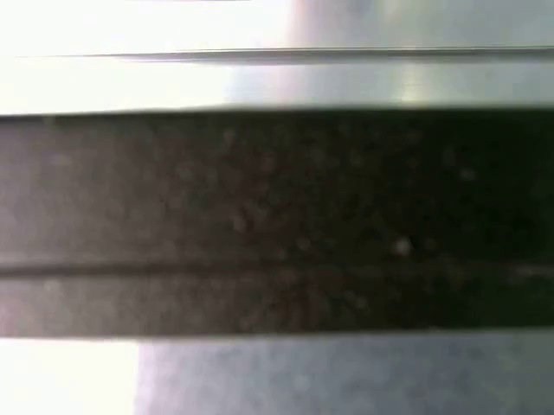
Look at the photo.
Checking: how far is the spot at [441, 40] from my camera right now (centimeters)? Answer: 19.4 centimeters
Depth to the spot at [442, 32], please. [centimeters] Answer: 19.4 centimeters
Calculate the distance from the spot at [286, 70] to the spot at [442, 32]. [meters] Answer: 0.092 meters
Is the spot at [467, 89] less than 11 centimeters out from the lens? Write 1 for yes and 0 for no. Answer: 0
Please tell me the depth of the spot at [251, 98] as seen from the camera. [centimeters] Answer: 19.7 centimeters
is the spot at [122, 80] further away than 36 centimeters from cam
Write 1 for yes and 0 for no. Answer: 0
